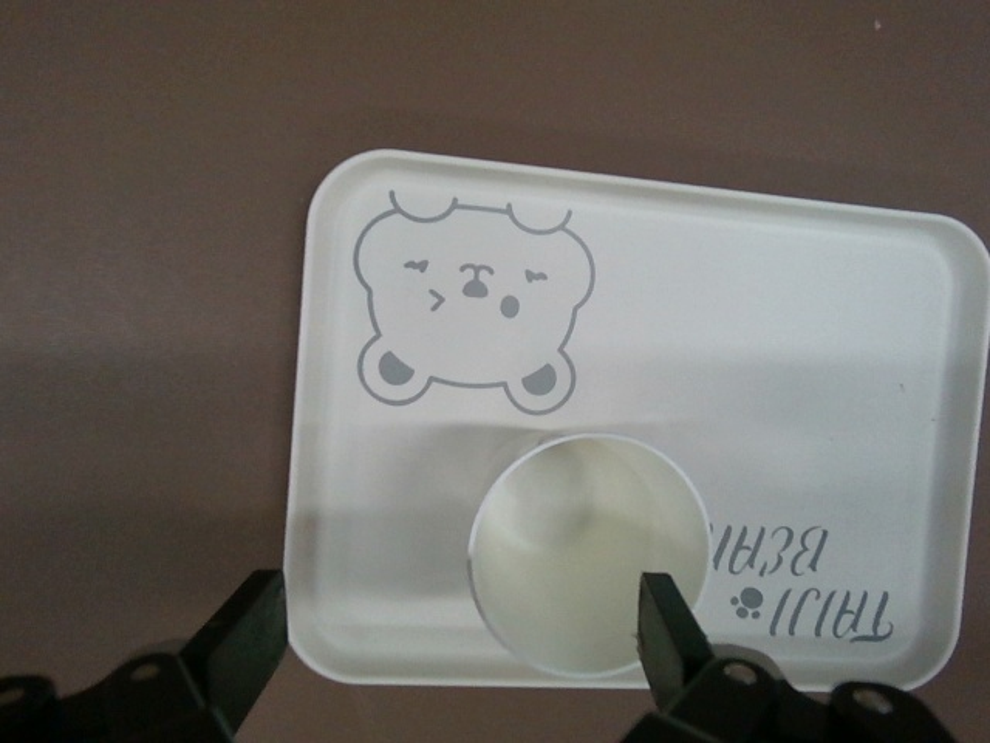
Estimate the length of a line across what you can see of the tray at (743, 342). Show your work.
Real size ≈ 22.6 cm
Opposite edges: (617, 688), (655, 184)
Apparent size = √((655 − 617)² + (688 − 184)²) = 505 px
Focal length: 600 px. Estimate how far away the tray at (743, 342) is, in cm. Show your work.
Depth = focal length × real size ÷ apparent size = 600 × 22.6 ÷ 505 = 26.9 cm
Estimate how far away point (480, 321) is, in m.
0.260
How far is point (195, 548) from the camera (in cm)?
25.3
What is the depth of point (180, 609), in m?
0.253
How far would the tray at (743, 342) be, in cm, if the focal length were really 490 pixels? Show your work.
Depth = focal length × real size ÷ apparent size = 490 × 22.6 ÷ 505 = 21.9 cm
